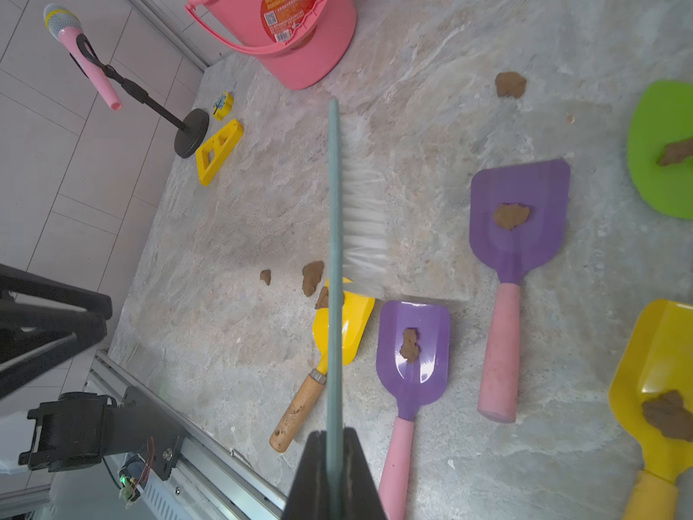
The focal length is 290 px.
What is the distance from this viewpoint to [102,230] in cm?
63.8

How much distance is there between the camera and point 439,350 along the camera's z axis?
0.265 metres

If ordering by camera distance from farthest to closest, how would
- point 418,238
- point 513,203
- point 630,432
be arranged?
point 418,238 → point 513,203 → point 630,432

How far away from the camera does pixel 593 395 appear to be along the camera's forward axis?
21.8 cm

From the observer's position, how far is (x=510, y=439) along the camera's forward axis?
0.232 metres

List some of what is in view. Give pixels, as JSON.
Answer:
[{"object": "teal brush", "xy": [334, 202]}]

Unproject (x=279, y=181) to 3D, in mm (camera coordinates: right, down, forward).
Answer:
(-112, -118, 478)

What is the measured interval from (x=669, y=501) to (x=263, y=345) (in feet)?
1.229

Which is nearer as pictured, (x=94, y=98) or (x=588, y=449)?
(x=588, y=449)

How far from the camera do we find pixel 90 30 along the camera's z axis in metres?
0.609

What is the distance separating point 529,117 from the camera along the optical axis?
1.001ft

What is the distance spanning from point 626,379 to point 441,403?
0.420ft

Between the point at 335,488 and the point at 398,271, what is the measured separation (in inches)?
10.43

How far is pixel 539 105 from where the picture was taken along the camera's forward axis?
305 millimetres

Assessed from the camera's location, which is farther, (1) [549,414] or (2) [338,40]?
(2) [338,40]

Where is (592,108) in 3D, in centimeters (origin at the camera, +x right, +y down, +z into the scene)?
(21.8, -12.5, 28.0)

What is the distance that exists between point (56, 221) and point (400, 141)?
70.2cm

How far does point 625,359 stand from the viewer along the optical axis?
208 millimetres
